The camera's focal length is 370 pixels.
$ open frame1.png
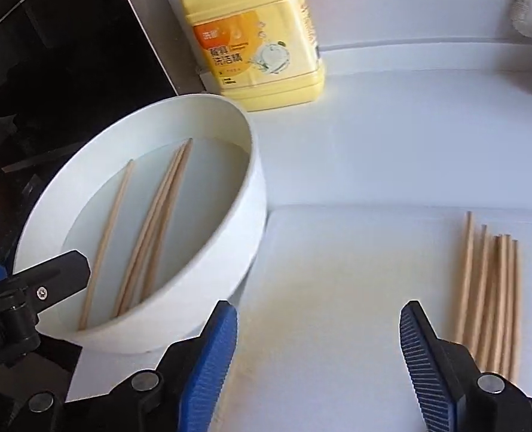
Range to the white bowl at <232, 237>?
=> Around 25.9 centimeters
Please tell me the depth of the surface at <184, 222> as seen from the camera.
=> Around 34.8 centimeters
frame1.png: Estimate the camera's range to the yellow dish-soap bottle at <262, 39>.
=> Around 38.1 centimeters
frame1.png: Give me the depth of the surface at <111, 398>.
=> Around 7.2 centimeters
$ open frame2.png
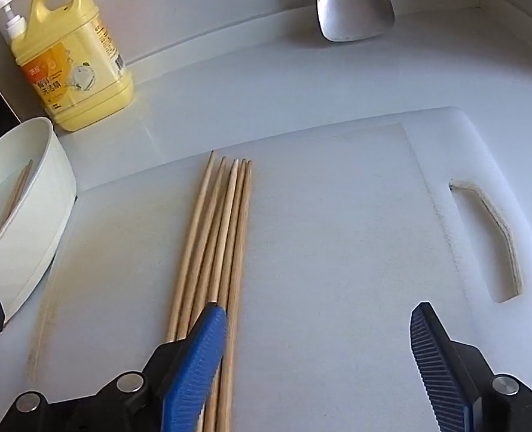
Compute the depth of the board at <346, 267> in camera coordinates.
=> Around 22.0 centimeters
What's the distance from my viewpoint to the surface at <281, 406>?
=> Around 17.9 centimeters
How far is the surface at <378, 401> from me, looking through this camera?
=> Around 16.5 centimeters
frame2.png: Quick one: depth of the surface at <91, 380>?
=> Around 22.2 centimeters
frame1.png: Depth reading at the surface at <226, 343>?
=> Around 10.9 centimeters
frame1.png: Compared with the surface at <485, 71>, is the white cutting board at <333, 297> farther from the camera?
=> No
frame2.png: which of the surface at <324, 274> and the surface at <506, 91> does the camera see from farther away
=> The surface at <506, 91>
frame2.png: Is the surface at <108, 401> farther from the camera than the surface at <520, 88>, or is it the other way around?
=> The surface at <520, 88>
